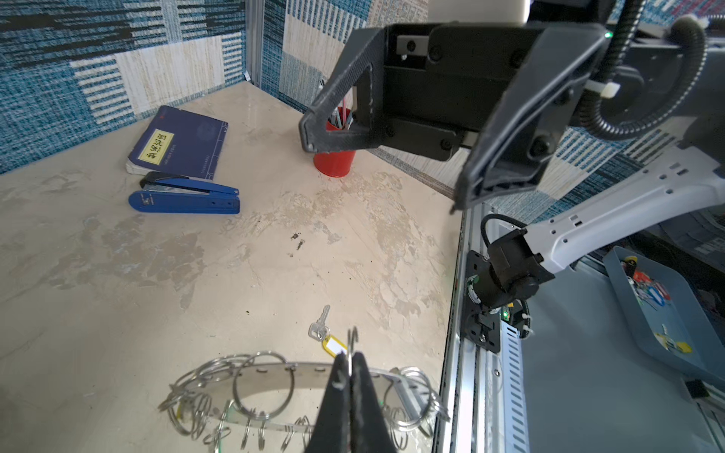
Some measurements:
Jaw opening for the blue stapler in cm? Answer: 5.7
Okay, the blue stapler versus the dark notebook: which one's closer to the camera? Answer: blue stapler
